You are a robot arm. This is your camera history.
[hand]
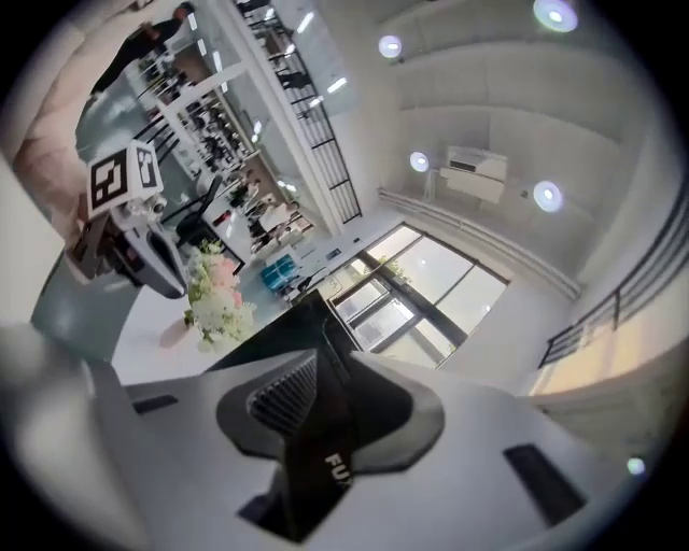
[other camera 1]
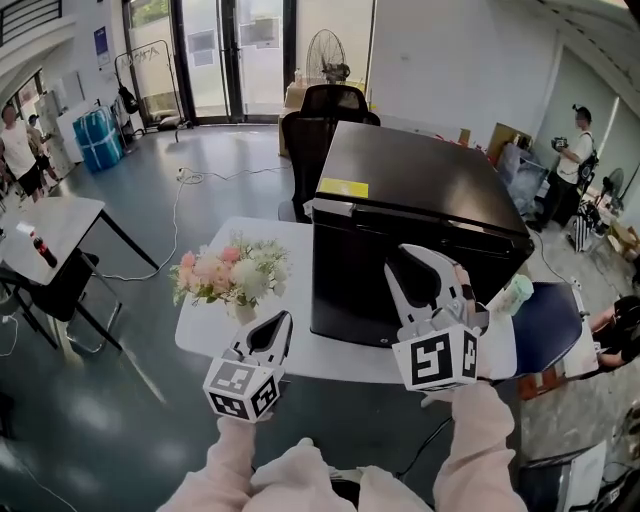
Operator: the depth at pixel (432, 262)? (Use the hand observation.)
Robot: about 12.7 ft
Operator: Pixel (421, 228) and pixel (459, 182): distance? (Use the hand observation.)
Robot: about 5.8 ft
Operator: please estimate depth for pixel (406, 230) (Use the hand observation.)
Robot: about 16.1 ft
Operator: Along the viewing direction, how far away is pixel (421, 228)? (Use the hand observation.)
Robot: about 15.0 ft
